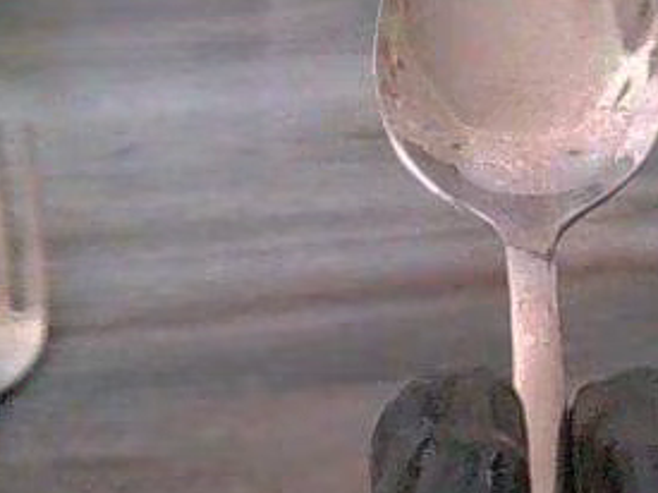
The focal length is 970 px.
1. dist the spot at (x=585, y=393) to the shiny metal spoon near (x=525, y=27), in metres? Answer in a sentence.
The vector from the spot at (x=585, y=393) to the shiny metal spoon near (x=525, y=27) has a length of 0.062 m.
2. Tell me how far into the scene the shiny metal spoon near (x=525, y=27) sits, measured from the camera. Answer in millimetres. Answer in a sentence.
The depth of the shiny metal spoon near (x=525, y=27) is 137 mm.
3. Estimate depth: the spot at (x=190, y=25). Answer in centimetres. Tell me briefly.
The spot at (x=190, y=25) sits 35.0 cm from the camera.
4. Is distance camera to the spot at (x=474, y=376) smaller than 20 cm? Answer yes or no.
Yes.
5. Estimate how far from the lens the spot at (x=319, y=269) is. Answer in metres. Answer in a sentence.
The spot at (x=319, y=269) has a depth from the camera of 0.226 m.
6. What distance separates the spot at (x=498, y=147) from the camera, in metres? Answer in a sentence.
The camera is separated from the spot at (x=498, y=147) by 0.134 m.
